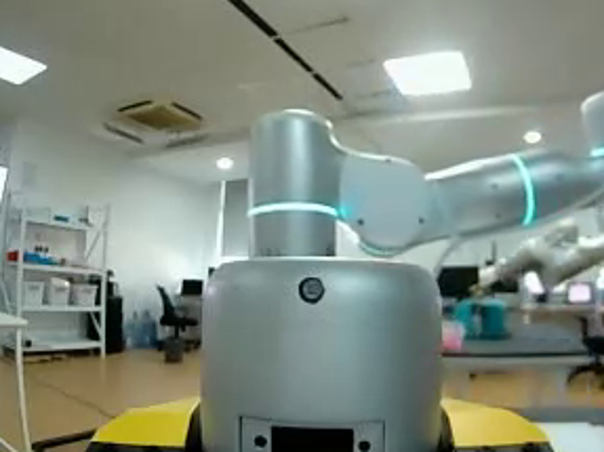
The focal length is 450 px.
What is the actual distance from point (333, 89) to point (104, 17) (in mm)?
1997

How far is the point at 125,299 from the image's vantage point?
5.42m

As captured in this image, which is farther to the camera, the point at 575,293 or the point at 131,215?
the point at 131,215

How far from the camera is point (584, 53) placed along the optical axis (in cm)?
264.6

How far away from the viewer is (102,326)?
4.71m

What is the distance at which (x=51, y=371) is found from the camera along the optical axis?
3510mm

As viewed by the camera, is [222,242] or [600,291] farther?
[222,242]

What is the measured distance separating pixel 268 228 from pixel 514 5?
263.1cm

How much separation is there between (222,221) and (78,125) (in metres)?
2.65

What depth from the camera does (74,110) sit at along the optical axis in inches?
162.49

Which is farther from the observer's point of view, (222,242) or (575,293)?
(222,242)

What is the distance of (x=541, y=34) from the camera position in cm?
252.6

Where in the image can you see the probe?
(320,411)

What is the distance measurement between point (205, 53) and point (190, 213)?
3.62 metres

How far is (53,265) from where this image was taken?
414.6 cm

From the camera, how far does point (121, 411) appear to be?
9.214 ft

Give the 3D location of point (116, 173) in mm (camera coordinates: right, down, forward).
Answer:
(-2410, -666, 5417)

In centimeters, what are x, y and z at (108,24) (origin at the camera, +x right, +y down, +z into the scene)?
(-135.8, -137.8, 265.1)
